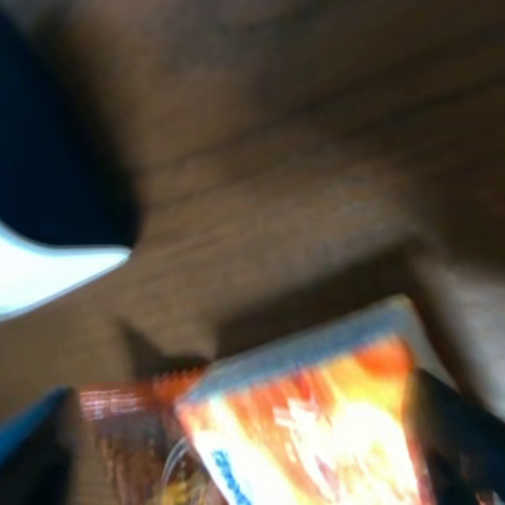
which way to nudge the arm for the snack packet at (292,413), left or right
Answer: right
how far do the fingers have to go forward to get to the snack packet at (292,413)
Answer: 17 mm
